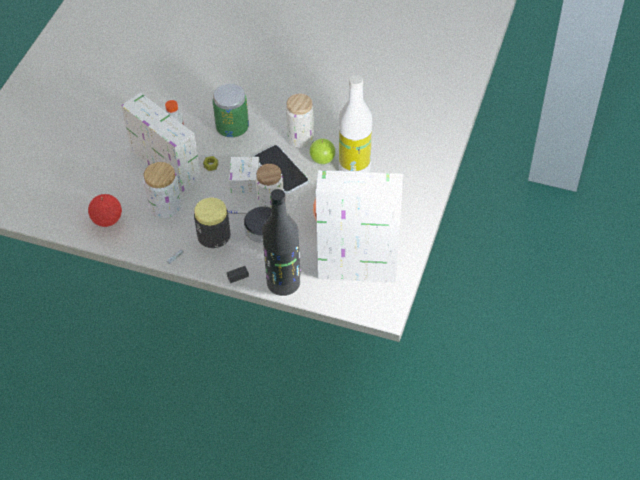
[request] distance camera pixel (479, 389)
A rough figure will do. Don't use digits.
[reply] three hundred forty centimetres
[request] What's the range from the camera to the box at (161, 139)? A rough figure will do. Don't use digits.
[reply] two hundred sixty-one centimetres
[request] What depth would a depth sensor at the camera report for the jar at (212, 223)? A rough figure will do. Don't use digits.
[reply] two hundred fifty-three centimetres
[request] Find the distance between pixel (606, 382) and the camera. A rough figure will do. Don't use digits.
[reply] three hundred forty-one centimetres
